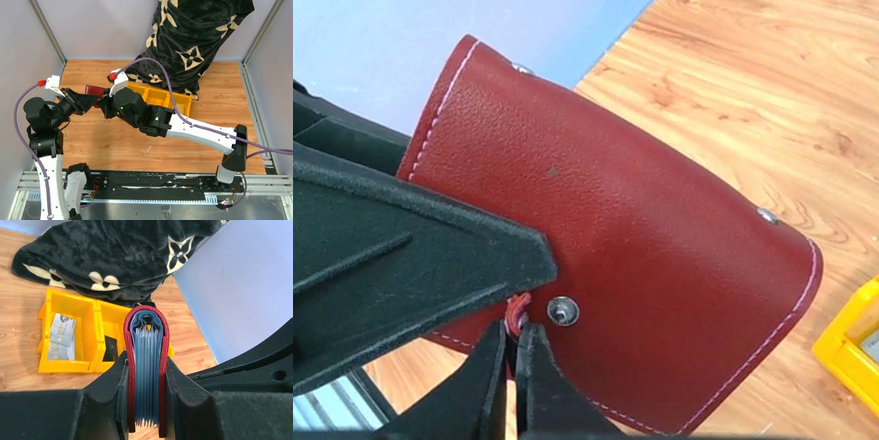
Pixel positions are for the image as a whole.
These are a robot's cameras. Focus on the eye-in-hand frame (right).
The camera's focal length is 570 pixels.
Compared with the jaws, is the yellow bin at column 865, row 352 on the left or the right?
Right

Do I correct left or right to get aligned with the metal stud at column 564, row 310?
Right

How far ahead of your fingertips is the yellow bin at column 865, row 352, counting only the way the gripper faces? Answer in cm. Round it.
12 cm

